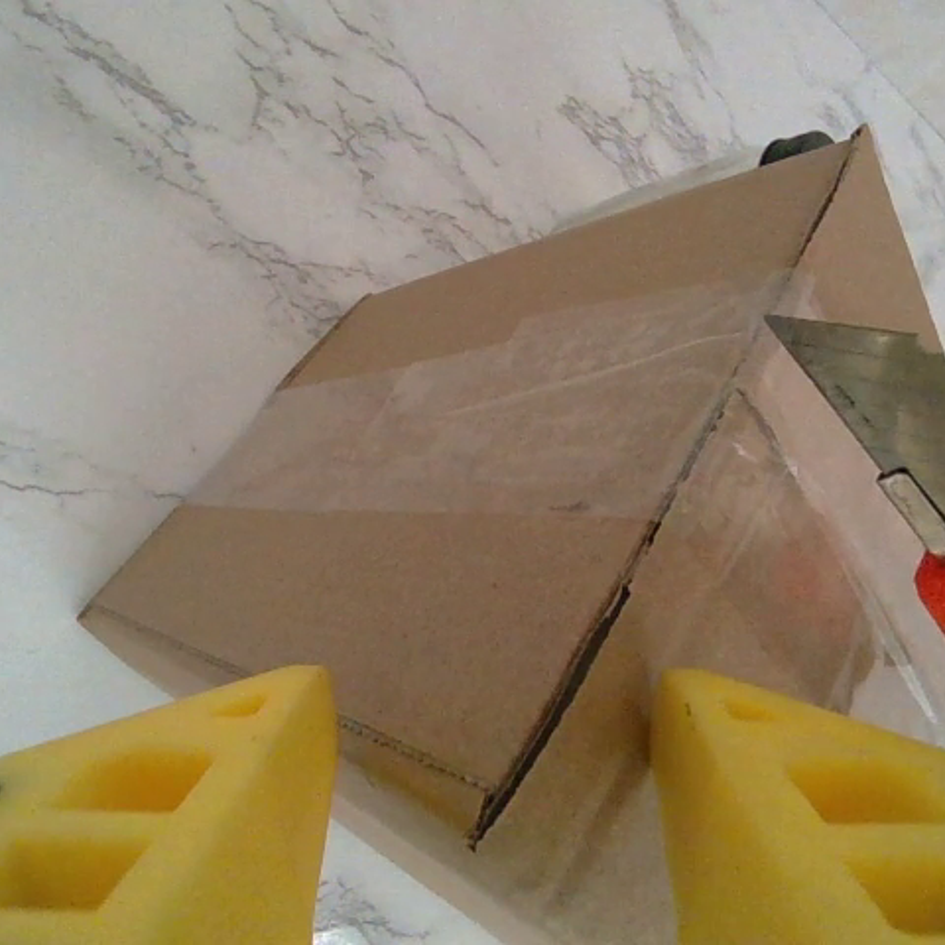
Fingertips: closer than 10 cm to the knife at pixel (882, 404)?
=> Yes.
